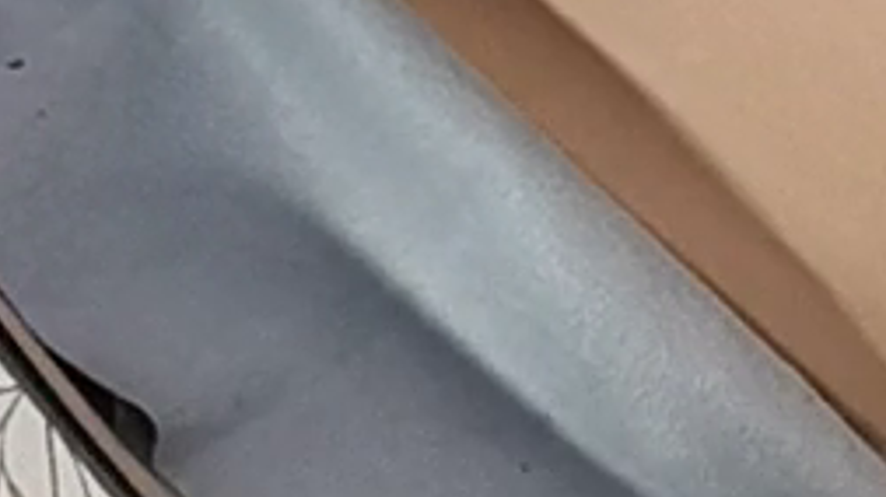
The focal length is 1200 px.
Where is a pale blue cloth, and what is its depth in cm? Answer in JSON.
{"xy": [421, 369], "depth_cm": 12.9}
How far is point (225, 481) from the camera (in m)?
0.122
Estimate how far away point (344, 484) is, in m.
0.123
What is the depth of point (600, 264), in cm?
12.1
